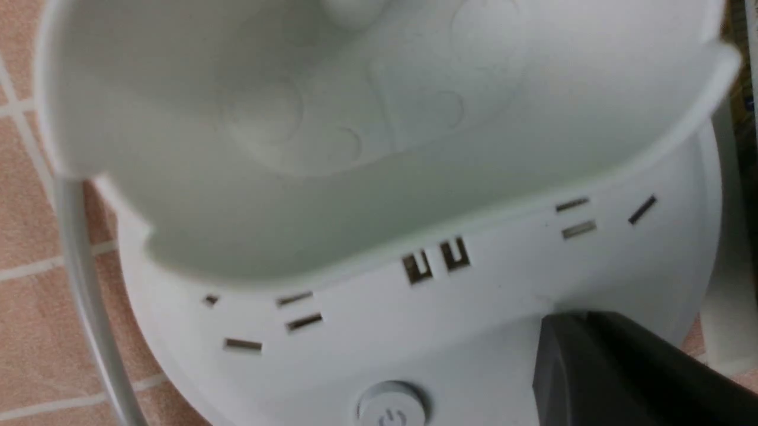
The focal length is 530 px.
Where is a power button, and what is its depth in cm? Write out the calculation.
Pixel: (391, 409)
Edge pixels: (357, 403), (423, 403)
Size in the image = 423 − 357 = 66 px
Real size ≈ 1.5 cm
Distance from the camera = focal length × real size ÷ size in the image = 530 × 1.5 ÷ 66 = 12.0 cm
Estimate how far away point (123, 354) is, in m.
0.149
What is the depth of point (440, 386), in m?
0.125
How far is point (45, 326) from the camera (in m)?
0.145
